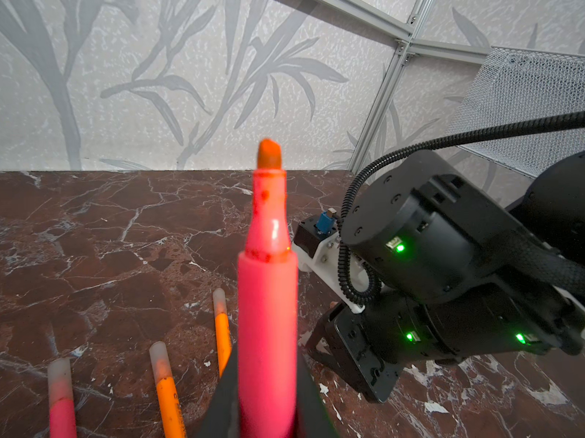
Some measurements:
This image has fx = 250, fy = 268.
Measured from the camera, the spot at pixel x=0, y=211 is 30.9 cm away.
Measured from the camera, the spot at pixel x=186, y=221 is 41.4 cm away.
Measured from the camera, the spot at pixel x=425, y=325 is 17.8 cm away.
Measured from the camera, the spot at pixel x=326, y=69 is 66.9 cm away.
